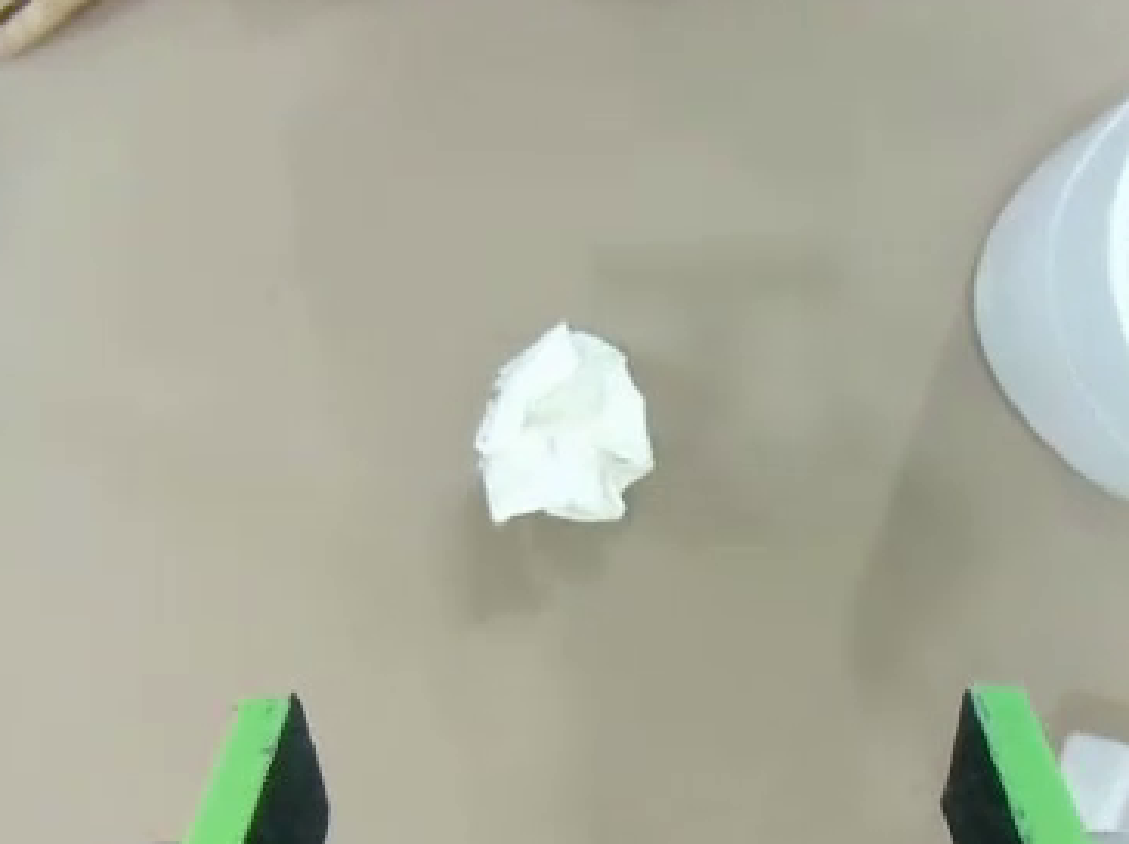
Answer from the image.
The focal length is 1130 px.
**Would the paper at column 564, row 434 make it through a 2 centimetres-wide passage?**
No.

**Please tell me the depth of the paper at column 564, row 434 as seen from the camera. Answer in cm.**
34.6 centimetres.

